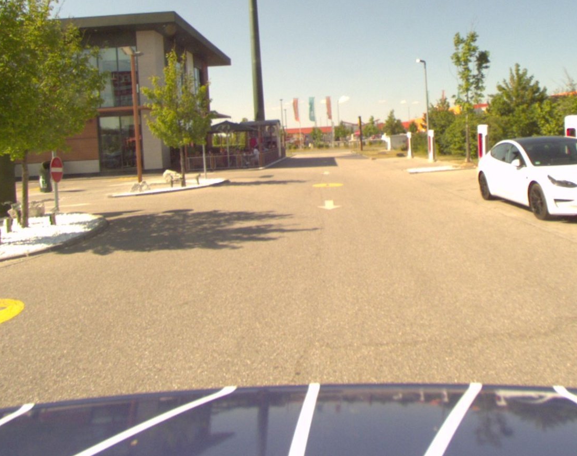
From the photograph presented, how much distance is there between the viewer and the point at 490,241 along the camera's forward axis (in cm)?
734

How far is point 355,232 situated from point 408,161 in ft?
73.5

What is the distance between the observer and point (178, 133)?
17352 millimetres

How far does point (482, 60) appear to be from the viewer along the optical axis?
20048 mm

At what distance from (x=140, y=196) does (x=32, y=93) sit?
8.75m

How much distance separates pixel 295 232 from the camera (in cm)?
873

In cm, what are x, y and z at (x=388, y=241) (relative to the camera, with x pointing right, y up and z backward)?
(162, -19, -768)

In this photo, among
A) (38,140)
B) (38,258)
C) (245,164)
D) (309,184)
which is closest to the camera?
(38,258)

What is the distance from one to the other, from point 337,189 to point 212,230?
22.4ft

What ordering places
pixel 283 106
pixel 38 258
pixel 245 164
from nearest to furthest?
pixel 38 258, pixel 245 164, pixel 283 106

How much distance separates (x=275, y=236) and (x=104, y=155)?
24.4 meters

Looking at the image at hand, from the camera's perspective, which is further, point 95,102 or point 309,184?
point 309,184

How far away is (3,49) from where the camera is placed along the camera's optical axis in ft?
23.0

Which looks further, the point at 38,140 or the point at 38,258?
the point at 38,140

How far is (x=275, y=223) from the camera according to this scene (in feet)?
32.6

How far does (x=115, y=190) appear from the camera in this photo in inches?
832

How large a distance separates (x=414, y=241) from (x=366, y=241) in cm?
77

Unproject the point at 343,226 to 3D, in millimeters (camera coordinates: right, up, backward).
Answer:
(1061, 49, -9134)

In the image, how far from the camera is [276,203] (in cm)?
1298

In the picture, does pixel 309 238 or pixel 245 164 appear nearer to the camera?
pixel 309 238

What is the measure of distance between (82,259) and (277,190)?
9207 mm

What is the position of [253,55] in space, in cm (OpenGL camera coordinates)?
(-325, 1604, -4274)

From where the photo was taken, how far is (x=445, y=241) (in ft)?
24.6
